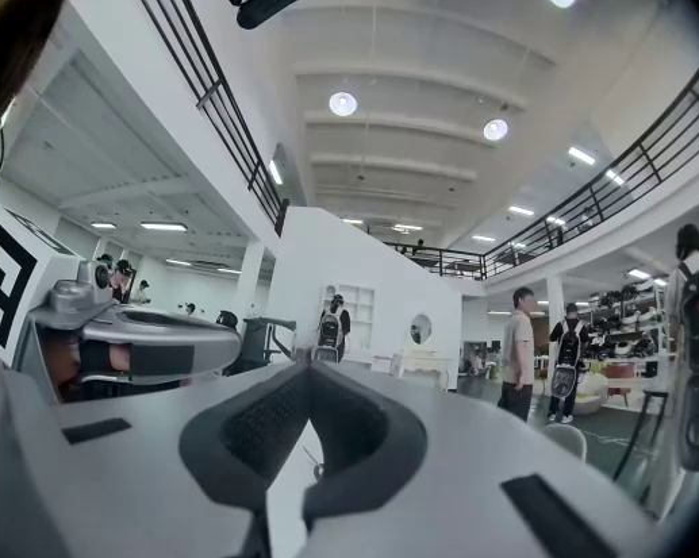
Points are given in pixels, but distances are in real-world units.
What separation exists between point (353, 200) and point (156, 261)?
685.6 cm

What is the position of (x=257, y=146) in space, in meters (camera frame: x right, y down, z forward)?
(-1.513, -2.279, 2.855)

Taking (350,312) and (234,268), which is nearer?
(350,312)

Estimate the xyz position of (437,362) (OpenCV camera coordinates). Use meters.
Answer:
(1.573, 1.477, 3.497)

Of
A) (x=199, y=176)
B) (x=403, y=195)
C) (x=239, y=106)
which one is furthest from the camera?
(x=403, y=195)

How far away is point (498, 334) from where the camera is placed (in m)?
6.14

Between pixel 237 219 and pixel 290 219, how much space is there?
5.822 feet

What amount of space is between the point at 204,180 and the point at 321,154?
444.8cm

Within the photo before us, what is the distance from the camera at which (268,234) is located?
3.35 m

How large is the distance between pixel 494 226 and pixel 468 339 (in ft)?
12.58

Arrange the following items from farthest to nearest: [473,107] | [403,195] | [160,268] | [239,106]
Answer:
[403,195], [160,268], [473,107], [239,106]

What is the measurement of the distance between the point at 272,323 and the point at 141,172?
105.90 inches

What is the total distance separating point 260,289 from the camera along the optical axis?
18.025 ft

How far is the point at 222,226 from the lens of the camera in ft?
10.25

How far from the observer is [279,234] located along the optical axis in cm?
398.5

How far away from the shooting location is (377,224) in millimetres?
7910

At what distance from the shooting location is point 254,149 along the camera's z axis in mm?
2618

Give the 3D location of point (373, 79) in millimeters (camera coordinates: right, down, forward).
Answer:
(671, -3976, 3101)

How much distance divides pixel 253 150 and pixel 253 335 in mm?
2799

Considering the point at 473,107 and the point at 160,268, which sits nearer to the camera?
the point at 473,107

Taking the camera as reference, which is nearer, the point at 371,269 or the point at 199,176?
the point at 199,176

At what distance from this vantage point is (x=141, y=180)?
1717 mm

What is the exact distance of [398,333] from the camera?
12.243 feet
